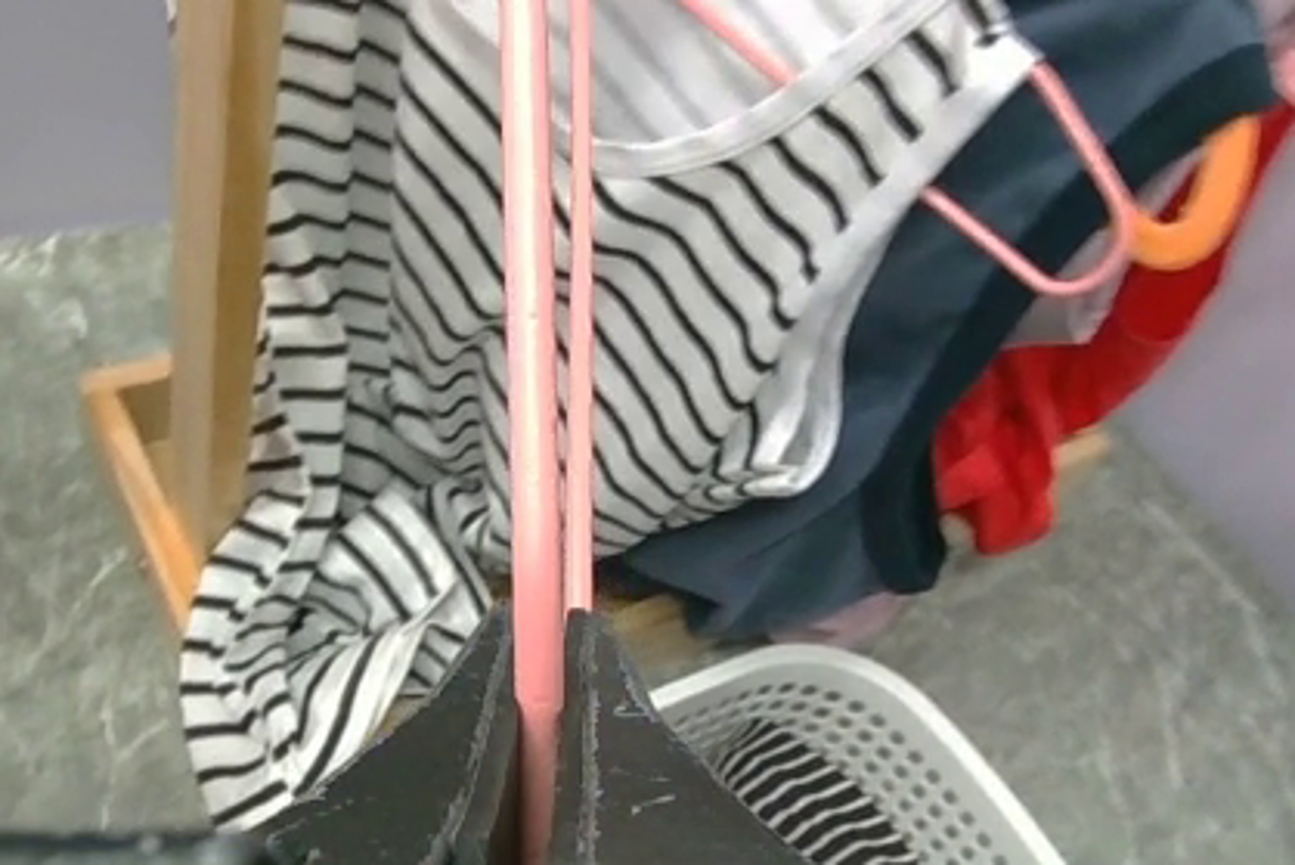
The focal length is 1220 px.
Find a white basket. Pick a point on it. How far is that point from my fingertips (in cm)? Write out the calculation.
Where the fingertips would meet: at (561, 636), depth ≈ 14.9 cm
White basket: at (850, 708), depth ≈ 57.3 cm
Ahead = object depth - fingertip depth = 57.3 - 14.9 = 42.4 cm
Right of the fingertips ≈ 12.0 cm
Down from the fingertips ≈ 8.5 cm
Straight-line distance = √(ahead² + right² + down²) = √(42.4² + 12.0² + 8.5²) = 44.9 cm
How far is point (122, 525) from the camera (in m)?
0.61
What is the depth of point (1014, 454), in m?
0.63
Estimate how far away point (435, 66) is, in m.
0.43
